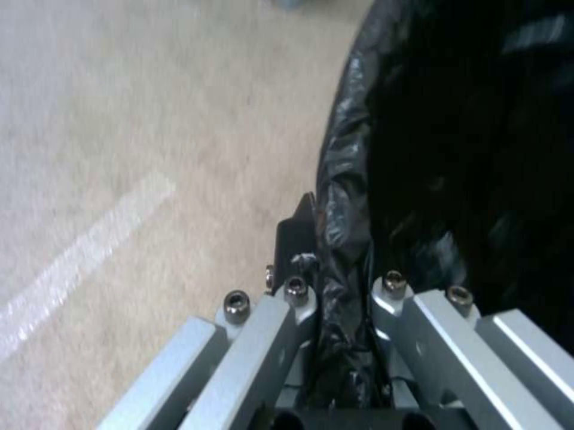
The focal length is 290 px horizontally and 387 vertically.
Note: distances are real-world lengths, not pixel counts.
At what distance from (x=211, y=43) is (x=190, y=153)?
188 mm

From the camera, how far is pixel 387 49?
11.9cm

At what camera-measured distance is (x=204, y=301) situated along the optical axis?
13.71 inches

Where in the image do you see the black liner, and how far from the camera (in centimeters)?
(344,180), 11.1 centimeters

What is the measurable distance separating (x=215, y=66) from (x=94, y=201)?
0.25 meters

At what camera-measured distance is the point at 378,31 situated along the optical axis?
121mm

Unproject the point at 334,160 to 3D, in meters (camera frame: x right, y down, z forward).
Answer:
(0.018, -0.017, 0.113)

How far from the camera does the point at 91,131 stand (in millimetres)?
440

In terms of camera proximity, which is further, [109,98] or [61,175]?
[109,98]

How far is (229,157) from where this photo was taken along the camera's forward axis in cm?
43.1

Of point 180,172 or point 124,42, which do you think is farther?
point 124,42

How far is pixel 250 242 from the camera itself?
38.1 cm

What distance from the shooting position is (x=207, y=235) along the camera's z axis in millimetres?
382

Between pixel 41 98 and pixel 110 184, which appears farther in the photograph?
pixel 41 98

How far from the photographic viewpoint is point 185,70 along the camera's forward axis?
49.7cm

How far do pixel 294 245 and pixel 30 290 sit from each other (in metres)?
0.39

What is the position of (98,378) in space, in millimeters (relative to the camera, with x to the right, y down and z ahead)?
(-202, 127, 313)

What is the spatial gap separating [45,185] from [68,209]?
51mm
